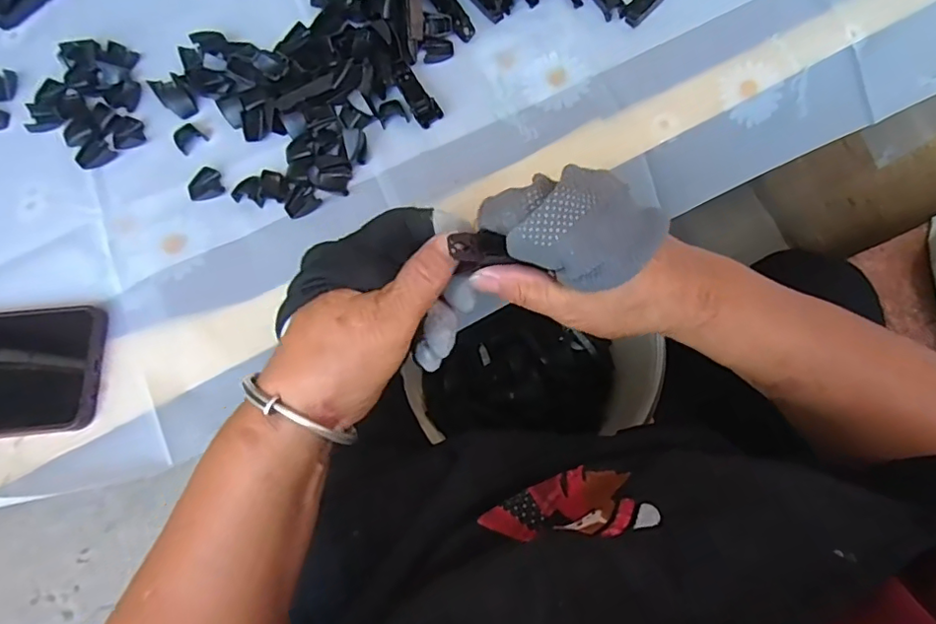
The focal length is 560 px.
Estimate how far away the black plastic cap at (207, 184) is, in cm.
39.0
